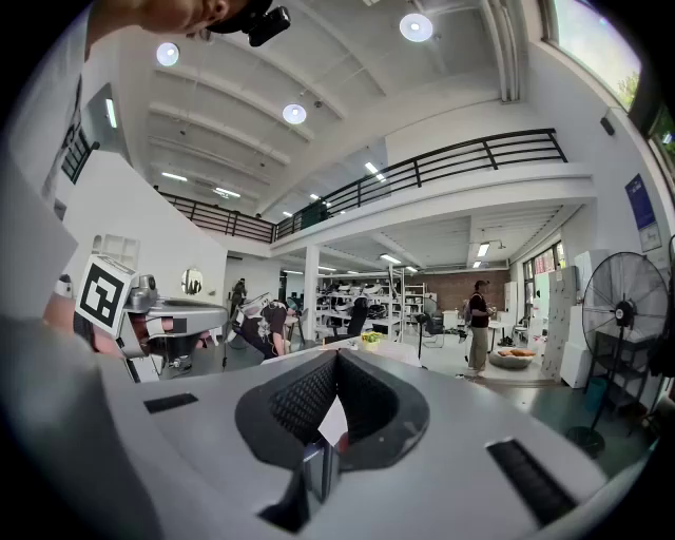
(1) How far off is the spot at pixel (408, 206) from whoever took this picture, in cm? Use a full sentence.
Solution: From the viewpoint of this photo, the spot at pixel (408, 206) is 230.2 cm away.
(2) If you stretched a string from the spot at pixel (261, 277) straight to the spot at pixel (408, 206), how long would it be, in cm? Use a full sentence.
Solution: The segment joining the spot at pixel (261, 277) and the spot at pixel (408, 206) has a length of 586.6 cm.
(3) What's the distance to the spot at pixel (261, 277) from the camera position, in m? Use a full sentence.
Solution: From where the picture was taken, the spot at pixel (261, 277) is about 6.132 m away.
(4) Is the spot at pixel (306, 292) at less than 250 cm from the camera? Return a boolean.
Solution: false
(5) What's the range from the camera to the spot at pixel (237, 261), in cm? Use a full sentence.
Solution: The spot at pixel (237, 261) lies at roughly 542.8 cm from the camera.
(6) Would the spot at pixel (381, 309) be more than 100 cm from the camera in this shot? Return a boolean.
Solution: true
